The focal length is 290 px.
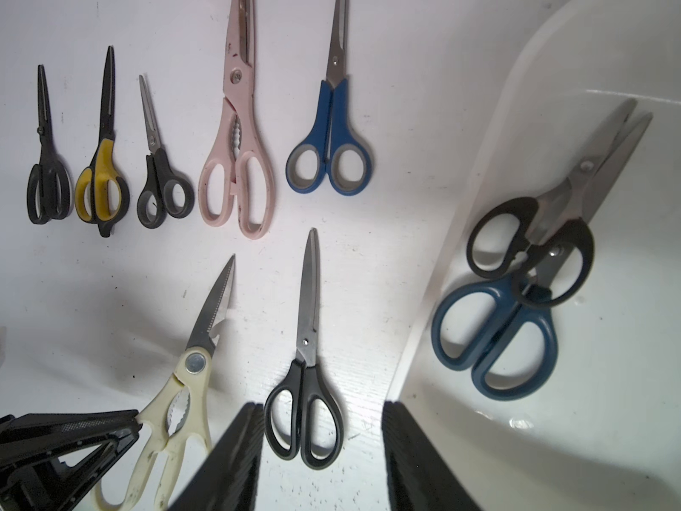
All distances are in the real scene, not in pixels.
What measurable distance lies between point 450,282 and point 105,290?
338 mm

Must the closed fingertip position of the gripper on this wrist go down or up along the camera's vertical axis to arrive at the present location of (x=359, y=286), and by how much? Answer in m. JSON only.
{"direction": "up", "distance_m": 0.029}

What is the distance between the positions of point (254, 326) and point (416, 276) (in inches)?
5.42

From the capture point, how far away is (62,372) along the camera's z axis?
1.022 ft

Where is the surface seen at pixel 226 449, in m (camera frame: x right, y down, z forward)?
(-0.029, 0.046, 0.071)

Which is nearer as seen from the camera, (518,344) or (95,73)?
(518,344)

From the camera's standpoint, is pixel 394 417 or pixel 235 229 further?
pixel 235 229

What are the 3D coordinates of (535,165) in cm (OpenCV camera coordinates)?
(11.6, -5.1, 18.1)

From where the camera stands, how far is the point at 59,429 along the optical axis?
0.574 ft

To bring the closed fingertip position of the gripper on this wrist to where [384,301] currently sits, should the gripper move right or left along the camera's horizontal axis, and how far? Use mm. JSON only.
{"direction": "right", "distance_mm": 39}

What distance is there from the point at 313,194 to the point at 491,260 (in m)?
0.13

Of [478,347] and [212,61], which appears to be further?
[212,61]

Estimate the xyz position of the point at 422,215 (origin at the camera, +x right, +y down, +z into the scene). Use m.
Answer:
(0.055, -0.026, 0.201)

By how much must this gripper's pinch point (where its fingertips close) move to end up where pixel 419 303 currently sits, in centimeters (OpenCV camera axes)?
(6.1, -1.9, 10.8)

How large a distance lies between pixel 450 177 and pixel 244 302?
0.18m

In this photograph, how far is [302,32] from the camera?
0.720 feet

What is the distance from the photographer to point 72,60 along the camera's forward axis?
292 millimetres

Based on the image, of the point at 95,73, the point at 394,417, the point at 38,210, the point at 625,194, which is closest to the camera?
the point at 394,417

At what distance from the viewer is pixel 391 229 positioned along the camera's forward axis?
0.21 m

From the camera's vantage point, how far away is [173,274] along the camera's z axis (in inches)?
10.31

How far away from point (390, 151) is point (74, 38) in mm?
371

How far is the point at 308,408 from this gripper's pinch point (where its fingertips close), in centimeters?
14.1

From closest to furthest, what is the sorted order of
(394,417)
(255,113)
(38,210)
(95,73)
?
(394,417) → (255,113) → (95,73) → (38,210)

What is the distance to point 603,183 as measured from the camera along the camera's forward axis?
0.17 meters

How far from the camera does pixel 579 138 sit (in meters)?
0.17

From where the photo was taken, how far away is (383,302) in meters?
0.21

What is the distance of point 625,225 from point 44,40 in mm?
561
